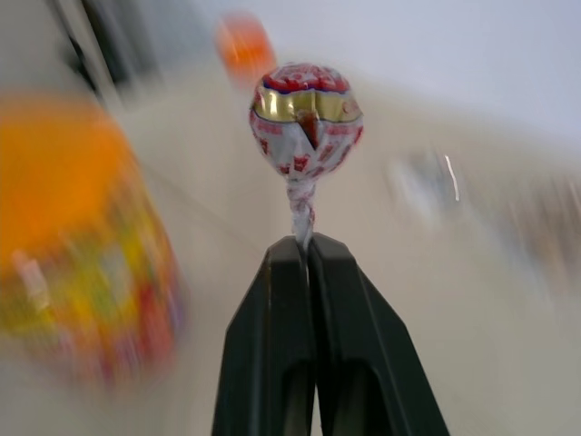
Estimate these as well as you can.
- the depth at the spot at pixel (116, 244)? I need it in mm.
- Depth: 212 mm.
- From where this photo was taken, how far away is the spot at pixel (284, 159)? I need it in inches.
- I'd say 4 in.
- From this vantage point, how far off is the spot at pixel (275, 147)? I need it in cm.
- Maybe 9 cm.
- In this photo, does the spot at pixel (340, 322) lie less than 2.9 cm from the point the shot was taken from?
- No
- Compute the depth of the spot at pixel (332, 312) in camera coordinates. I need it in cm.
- It's roughly 7 cm from the lens.
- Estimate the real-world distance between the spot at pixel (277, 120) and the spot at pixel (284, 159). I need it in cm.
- Approximately 1 cm.
